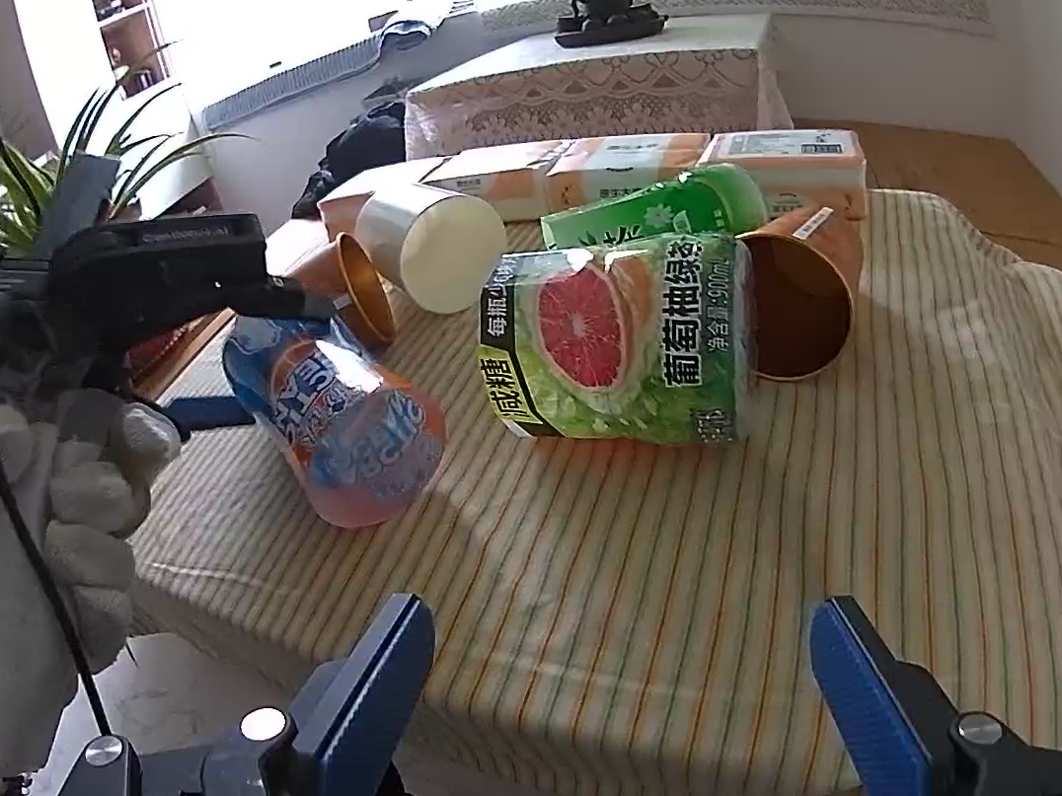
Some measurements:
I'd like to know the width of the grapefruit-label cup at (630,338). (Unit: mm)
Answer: I'd say 100 millimetres.
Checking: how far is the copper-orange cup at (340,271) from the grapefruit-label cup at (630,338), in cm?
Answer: roughly 20 centimetres
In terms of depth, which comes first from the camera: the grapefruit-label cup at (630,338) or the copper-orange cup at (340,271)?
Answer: The grapefruit-label cup is nearer.
